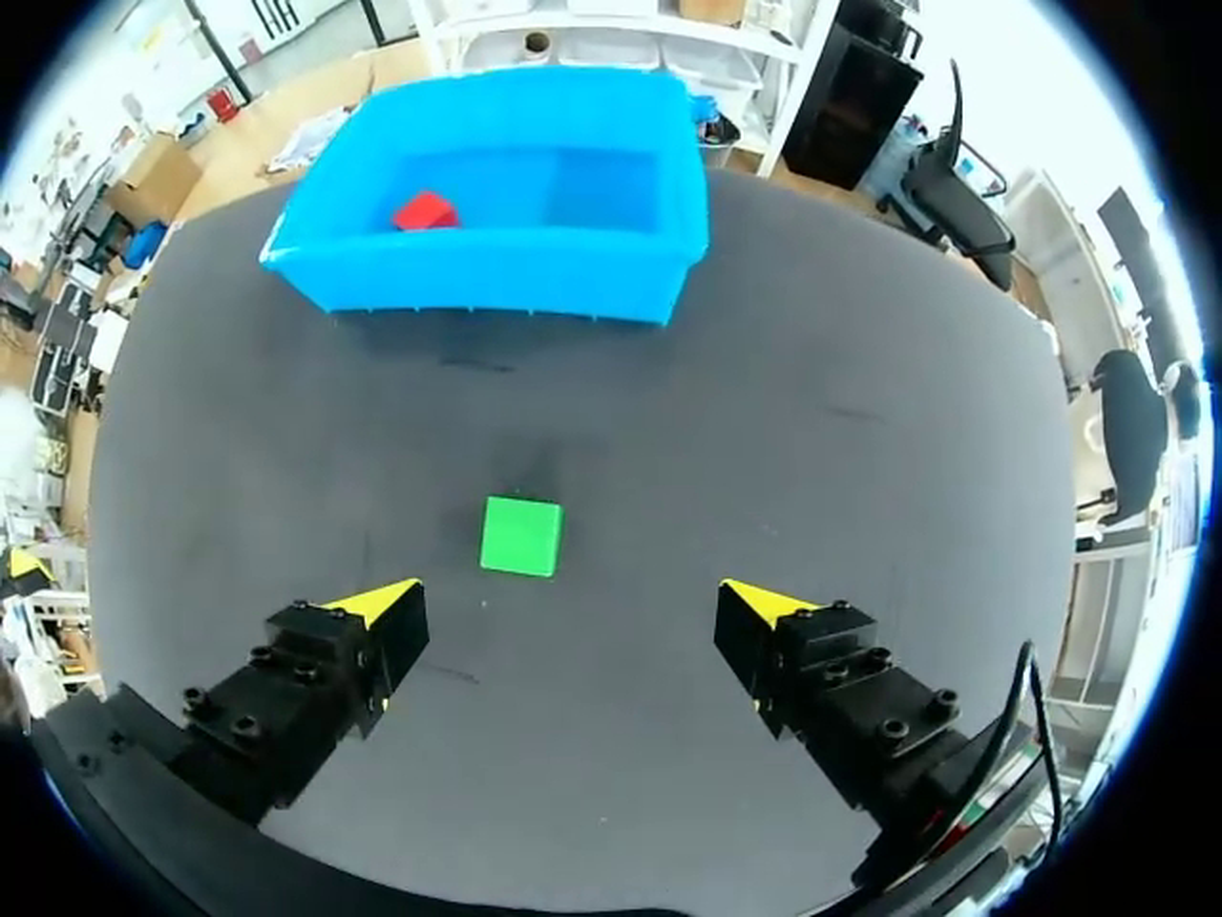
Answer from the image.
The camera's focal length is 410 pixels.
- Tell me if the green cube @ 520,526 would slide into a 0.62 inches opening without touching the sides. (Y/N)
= N
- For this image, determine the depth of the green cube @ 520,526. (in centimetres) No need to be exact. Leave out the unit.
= 16
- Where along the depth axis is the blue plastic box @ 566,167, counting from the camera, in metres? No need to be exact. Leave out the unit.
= 0.23
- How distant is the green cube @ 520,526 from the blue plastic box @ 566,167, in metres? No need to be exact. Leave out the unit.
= 0.24
